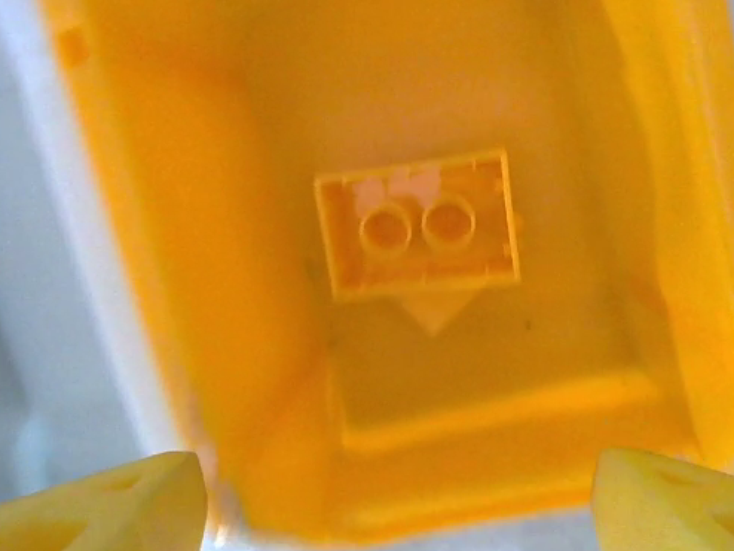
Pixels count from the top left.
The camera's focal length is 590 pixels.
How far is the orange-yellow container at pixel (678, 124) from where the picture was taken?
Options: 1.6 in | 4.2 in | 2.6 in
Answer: 4.2 in
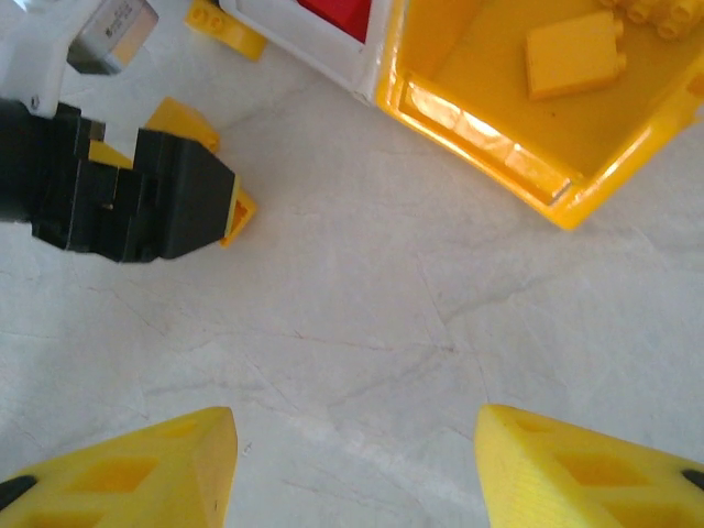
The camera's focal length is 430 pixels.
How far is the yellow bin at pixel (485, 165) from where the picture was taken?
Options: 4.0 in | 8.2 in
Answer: 8.2 in
